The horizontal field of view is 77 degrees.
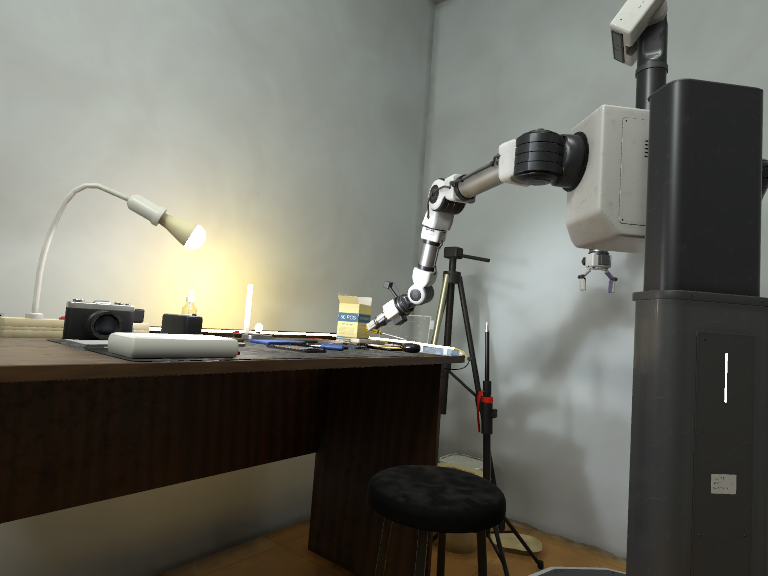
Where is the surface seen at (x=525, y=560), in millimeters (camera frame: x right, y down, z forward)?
(521, 1004, 1778)

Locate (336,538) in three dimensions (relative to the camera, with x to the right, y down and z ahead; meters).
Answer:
(-0.163, 0.861, 1.660)

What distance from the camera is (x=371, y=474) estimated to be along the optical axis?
159.2cm

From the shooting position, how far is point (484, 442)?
159.9 centimetres

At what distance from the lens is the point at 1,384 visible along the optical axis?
1026 millimetres

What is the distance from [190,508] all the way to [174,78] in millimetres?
1390

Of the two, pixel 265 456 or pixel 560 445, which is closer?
pixel 265 456

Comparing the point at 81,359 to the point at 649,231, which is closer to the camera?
the point at 81,359

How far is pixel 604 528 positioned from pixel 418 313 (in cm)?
124.0

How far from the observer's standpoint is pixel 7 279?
1202 mm

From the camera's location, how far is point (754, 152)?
2.883ft

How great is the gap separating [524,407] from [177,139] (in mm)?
1730

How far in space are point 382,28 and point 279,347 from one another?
180.9 cm

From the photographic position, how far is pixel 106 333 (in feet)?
3.289

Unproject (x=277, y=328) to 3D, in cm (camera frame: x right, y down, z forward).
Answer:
(-41.0, 15.6, 185.7)

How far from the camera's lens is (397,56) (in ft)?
7.922

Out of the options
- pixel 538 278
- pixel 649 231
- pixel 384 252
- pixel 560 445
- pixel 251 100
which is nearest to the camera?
pixel 649 231

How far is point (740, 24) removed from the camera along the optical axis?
1770 millimetres

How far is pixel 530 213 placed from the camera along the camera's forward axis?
2206mm

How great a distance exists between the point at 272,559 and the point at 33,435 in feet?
3.031

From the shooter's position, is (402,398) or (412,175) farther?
(412,175)

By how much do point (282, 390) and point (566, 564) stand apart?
1.222m

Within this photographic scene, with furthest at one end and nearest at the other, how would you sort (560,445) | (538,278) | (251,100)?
(538,278) > (560,445) > (251,100)
